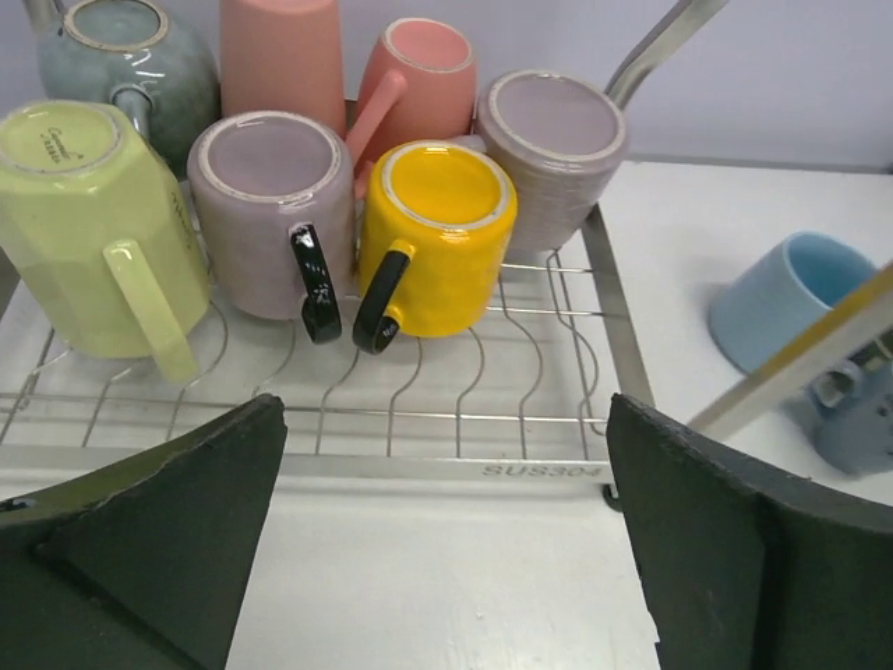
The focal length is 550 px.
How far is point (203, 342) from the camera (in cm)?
35.0
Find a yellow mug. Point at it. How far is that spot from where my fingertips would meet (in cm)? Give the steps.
Where the fingertips would meet: at (447, 407), depth: about 14.9 cm
Yellow mug: at (441, 203), depth: about 28.8 cm
Forward = object depth - fingertip depth = 28.8 - 14.9 = 13.9 cm
Right of the fingertips: about -0.3 cm
Down from the fingertips: about -9.0 cm
Total distance = sqrt(forward^2 + right^2 + down^2) = sqrt(13.9^2 + (-0.3)^2 + (-9.0)^2) = 16.6 cm
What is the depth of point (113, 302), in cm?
25.3
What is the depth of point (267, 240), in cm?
27.3
